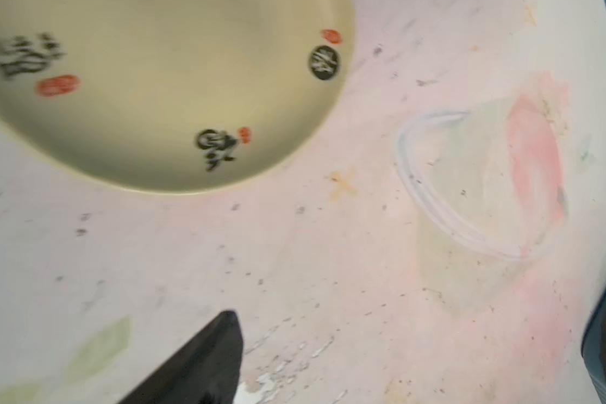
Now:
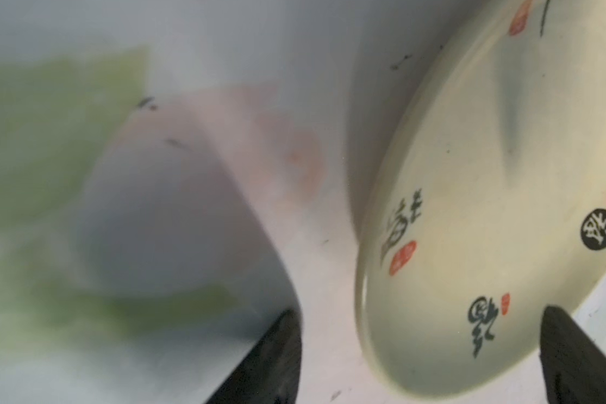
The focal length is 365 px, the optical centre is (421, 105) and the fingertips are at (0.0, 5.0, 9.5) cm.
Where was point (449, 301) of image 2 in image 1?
[161, 132]
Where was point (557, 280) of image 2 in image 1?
[297, 110]
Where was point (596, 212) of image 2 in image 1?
[318, 50]
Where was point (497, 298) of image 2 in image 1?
[231, 131]
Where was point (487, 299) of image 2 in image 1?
[219, 132]
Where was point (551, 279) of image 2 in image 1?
[291, 111]
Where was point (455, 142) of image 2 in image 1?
out of view
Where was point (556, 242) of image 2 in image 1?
[285, 82]
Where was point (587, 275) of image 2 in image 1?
[324, 99]
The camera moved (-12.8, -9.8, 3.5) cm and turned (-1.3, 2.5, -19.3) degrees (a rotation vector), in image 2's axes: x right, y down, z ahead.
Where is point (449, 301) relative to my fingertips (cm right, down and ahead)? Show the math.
In image 1: (161, 132)
Lens distortion: small
Without the rotation = (161, 132) rotated by (1.3, -2.5, 19.3) degrees = (143, 31)
Shift in x = 143 - 449 = -306 px
Pixels from centre = 143 - 421 = -278 px
Depth = (focal length · move right - pixels from centre · move ahead) / shift = (365 · (-12.8) - (-278) · 3.5) / (-306) = (-4672 - (-973)) / (-306) = -3699 / (-306) = 12.1 cm
Right of the camera ≈ 0.9 cm
Down from the camera ≈ 6.0 cm
Offset = (right, down, depth) - fingertips = (0.9, 6.0, 12.1) - (0.0, 5.0, 9.5) = (0.9, 1.0, 2.6) cm
If I closed now, would that point be between the fingertips? no
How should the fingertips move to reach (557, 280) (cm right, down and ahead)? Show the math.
In image 1: (297, 110)
Lens distortion: small
Without the rotation = (297, 110) rotated by (1.3, -2.5, 19.3) degrees = (286, 57)
Shift in x = 286 - 557 = -271 px
Pixels from centre = 286 - 421 = -135 px
Depth = (focal length · move right - pixels from centre · move ahead) / shift = (365 · (-12.8) - (-135) · 3.5) / (-271) = (-4672 - (-472.5)) / (-271) = -4199.5 / (-271) = 15.5 cm
Right of the camera ≈ 5.8 cm
Down from the camera ≈ 6.9 cm
Offset = (right, down, depth) - fingertips = (5.8, 6.9, 15.5) - (0.0, 5.0, 9.5) = (5.8, 1.9, 6.0) cm
If I closed now, would that point be between the fingertips? no
